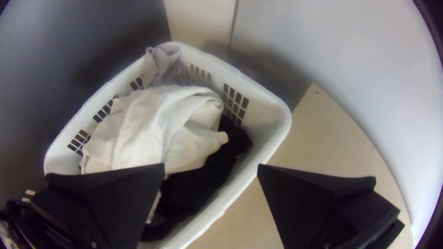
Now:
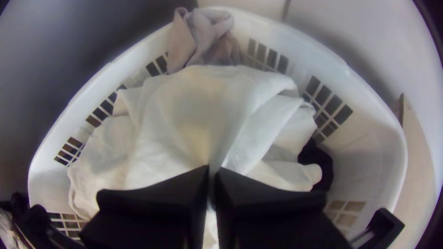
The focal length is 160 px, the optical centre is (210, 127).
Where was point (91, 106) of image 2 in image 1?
[96, 109]
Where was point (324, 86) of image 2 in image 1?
[230, 88]
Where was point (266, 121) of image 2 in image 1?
[185, 108]
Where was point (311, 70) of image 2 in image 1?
[222, 79]
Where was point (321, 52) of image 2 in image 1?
[226, 68]
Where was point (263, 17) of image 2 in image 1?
[197, 50]
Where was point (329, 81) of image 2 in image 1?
[231, 84]
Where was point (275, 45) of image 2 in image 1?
[202, 67]
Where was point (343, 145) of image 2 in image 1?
[252, 123]
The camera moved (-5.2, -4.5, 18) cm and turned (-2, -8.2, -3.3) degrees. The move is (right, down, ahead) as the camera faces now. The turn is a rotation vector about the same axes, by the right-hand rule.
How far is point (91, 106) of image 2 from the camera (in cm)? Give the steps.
Same point in image 1: (96, 109)
Lens distortion: too large to triangulate
Estimated depth ≈ 21.6 cm
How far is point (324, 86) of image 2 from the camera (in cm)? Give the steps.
Same point in image 1: (230, 88)
Lens distortion: too large to triangulate
Estimated depth ≈ 17.5 cm
